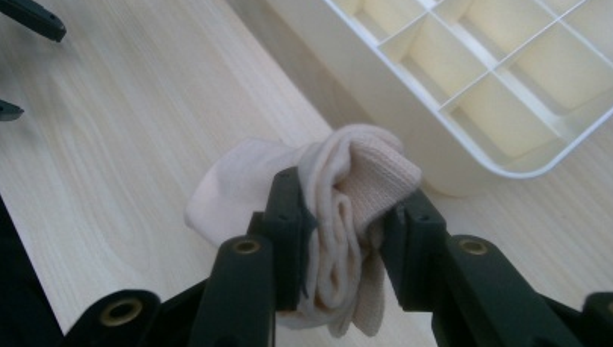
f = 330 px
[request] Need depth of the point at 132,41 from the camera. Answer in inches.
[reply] That's 10.7 in.
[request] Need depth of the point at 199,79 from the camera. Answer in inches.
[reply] That's 10.2 in.
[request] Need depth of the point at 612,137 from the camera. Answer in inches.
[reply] That's 9.5 in.
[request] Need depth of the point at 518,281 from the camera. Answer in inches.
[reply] That's 2.3 in.
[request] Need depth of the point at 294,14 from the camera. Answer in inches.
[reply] That's 9.4 in.
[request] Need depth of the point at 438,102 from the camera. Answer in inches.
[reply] That's 9.8 in.
